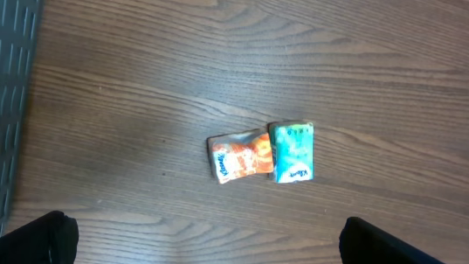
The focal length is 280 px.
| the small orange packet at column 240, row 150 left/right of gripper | right |
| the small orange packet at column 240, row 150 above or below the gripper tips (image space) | above |
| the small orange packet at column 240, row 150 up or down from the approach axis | down |
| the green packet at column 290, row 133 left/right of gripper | right |
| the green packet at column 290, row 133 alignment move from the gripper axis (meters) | 0.104 to the right, then 0.087 down |
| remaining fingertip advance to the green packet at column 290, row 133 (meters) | 0.241 |
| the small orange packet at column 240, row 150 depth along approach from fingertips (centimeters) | 22.5 |
